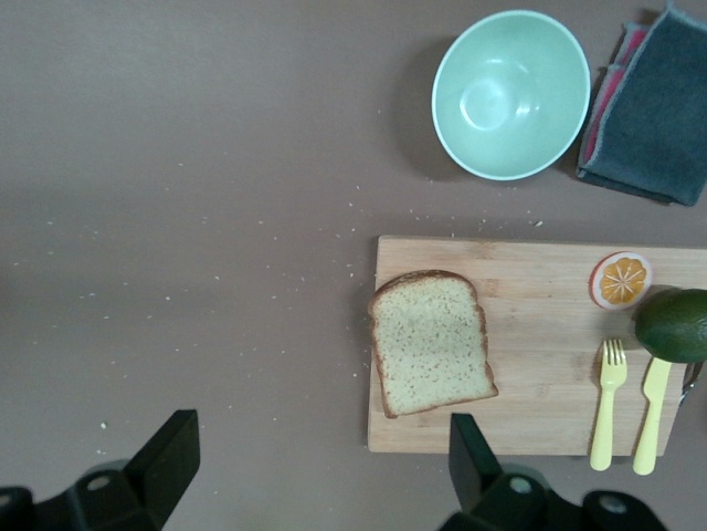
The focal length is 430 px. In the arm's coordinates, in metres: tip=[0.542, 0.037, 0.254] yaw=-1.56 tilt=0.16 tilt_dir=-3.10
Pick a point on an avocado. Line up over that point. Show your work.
Avocado: pixel (674, 324)
Where the gripper would land: (340, 257)
Error right in the picture ≈ 0.289 m
Error up in the picture ≈ -0.047 m
Picture right, in the arm's axes = (cos(yaw), sin(yaw)) = (cos(-1.56), sin(-1.56)) = (0.011, -1.000)
Picture up, in the arm's axes = (-sin(yaw), cos(yaw)) = (1.000, 0.011)
Move = error right × picture right + error up × picture up = 0.289 × (0.011, -1.000) + (-0.047) × (1.000, 0.011) = (-0.044, -0.290) m
Goal = tip + move = (0.542, 0.037) + (-0.044, -0.290) = (0.498, -0.253) m
Length of the move = √((-0.044)² + (-0.290)²) = 0.293 m
Already lined up (within 0.02 m)? 0.293 ≥ 0.02, so no
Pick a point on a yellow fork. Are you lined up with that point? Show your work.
Yellow fork: pixel (604, 404)
Where the gripper would land: (340, 257)
Error right in the picture ≈ 0.273 m
Error up in the picture ≈ -0.158 m
Picture right, in the arm's axes = (cos(yaw), sin(yaw)) = (cos(-1.56), sin(-1.56)) = (0.011, -1.000)
Picture up, in the arm's axes = (-sin(yaw), cos(yaw)) = (1.000, 0.011)
Move = error right × picture right + error up × picture up = 0.273 × (0.011, -1.000) + (-0.158) × (1.000, 0.011) = (-0.155, -0.275) m
Goal = tip + move = (0.542, 0.037) + (-0.155, -0.275) = (0.387, -0.238) m
Length of the move = √((-0.155)² + (-0.275)²) = 0.316 m
Lined up (within 0.02 m)? 0.316 ≥ 0.02, so no
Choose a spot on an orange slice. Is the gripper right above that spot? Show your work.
Orange slice: pixel (620, 279)
Where the gripper would land: (340, 257)
Error right in the picture ≈ 0.265 m
Error up in the picture ≈ -0.020 m
Picture right, in the arm's axes = (cos(yaw), sin(yaw)) = (cos(-1.56), sin(-1.56)) = (0.011, -1.000)
Picture up, in the arm's axes = (-sin(yaw), cos(yaw)) = (1.000, 0.011)
Move = error right × picture right + error up × picture up = 0.265 × (0.011, -1.000) + (-0.020) × (1.000, 0.011) = (-0.017, -0.265) m
Goal = tip + move = (0.542, 0.037) + (-0.017, -0.265) = (0.525, -0.228) m
Length of the move = √((-0.017)² + (-0.265)²) = 0.266 m
Lined up (within 0.02 m)? 0.266 ≥ 0.02, so no
